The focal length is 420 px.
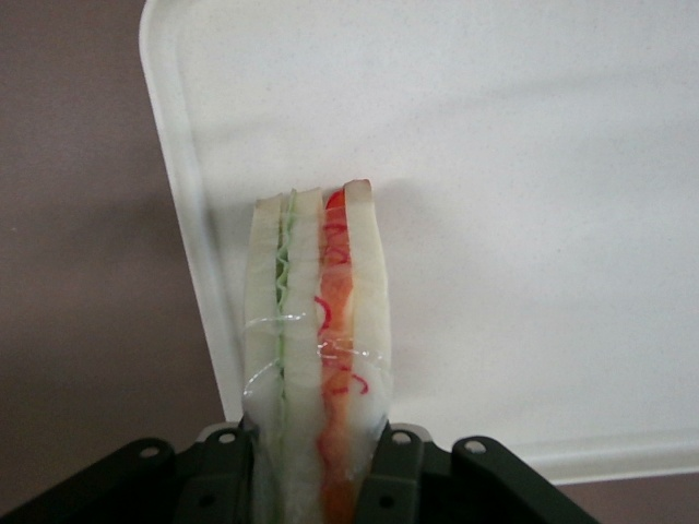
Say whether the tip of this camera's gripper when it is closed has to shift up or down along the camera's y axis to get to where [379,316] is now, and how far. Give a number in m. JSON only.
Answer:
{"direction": "up", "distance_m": 0.037}

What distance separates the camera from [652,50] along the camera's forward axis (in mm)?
183

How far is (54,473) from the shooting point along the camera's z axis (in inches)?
9.71

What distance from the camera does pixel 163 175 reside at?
199 millimetres

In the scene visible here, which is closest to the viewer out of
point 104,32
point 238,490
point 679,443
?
point 238,490

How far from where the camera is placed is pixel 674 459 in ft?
0.78

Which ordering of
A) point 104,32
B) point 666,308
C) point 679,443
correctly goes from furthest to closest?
point 679,443 → point 666,308 → point 104,32

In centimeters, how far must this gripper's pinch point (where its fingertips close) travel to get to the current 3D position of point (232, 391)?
7.8

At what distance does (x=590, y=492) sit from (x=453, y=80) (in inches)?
9.61

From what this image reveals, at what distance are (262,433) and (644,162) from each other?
0.666 ft

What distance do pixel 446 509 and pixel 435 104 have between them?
15.8 centimetres

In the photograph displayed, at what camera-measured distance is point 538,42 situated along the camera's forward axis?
18.2 centimetres

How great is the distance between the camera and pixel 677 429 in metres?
0.23

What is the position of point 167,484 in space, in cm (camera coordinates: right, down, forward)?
(-4.6, 5.4, 10.5)

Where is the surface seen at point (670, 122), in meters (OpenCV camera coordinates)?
(0.144, -0.066, 0.191)

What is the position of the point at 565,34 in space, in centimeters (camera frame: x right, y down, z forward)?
(9.2, -10.1, 18.1)

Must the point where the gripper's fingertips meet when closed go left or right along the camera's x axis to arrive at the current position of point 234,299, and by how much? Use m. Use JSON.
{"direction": "left", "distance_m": 0.047}

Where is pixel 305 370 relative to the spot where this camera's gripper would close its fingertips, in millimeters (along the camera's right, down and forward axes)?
(-2, -22, -37)

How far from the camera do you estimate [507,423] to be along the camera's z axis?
0.23m

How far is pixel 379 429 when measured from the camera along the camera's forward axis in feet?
0.40

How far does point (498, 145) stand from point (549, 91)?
31mm

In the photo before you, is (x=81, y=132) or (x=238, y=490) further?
(x=81, y=132)

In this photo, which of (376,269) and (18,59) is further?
(18,59)

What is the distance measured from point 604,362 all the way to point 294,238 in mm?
179

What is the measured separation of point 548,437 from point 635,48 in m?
0.20

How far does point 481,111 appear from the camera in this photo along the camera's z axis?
190 mm

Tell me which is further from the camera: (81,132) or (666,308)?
(666,308)
